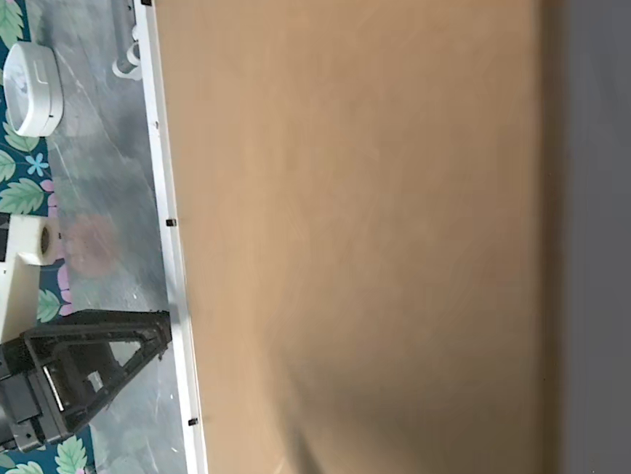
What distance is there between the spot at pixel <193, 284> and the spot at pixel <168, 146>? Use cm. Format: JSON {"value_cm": 8.5}
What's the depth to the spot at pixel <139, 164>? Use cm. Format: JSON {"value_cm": 42.4}
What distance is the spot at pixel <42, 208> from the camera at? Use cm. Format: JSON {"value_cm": 76.0}
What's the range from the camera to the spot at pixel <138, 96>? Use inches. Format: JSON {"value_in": 16.0}
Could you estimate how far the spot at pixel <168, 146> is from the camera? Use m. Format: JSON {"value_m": 0.313}
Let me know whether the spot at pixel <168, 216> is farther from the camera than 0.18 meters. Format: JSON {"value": true}
